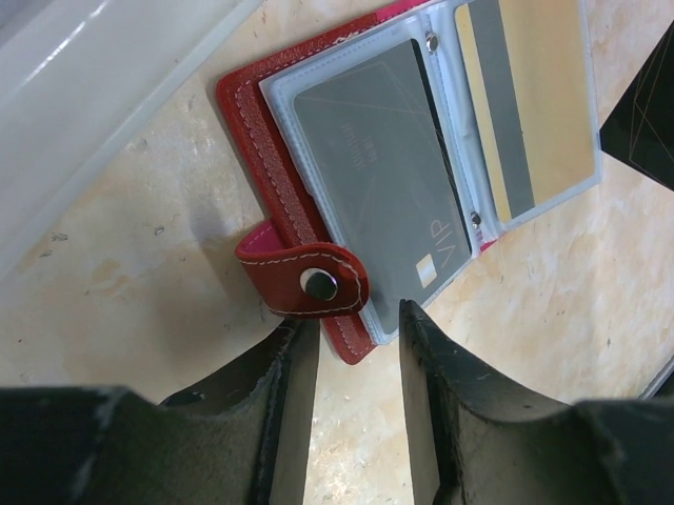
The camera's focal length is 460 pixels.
I need the actual distance from the grey card at column 382, row 179 to the gold card at column 536, row 95, not the on-screen one. Report lengths in cm. No need to be exact. roughly 9 cm
Camera distance of the surface at column 286, row 315 in cm? No need to be exact. Looks like 12 cm.
Depth check: which is nearer the camera, the gold card at column 536, row 95 or the grey card at column 382, row 179? The grey card, it seems.
How much distance separates the camera from the surface at column 596, row 301 in cm? No need to be exact. Around 28 cm.
